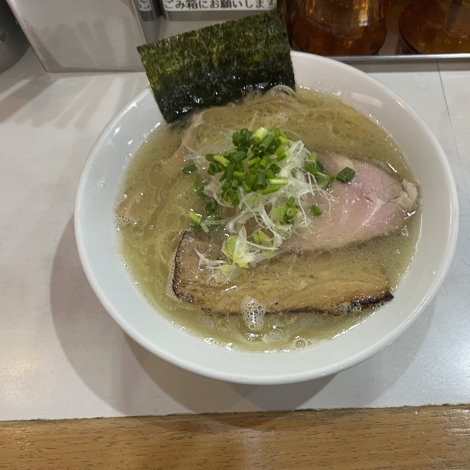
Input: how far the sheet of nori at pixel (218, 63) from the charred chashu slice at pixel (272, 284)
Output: 142 mm.
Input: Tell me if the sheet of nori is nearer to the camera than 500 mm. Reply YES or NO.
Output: YES.
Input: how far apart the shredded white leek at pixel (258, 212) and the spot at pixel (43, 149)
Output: 174 mm.
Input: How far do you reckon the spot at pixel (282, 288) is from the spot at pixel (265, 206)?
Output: 48 mm.
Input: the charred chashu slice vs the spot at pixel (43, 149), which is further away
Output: The spot at pixel (43, 149).
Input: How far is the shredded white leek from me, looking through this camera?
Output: 272 mm.
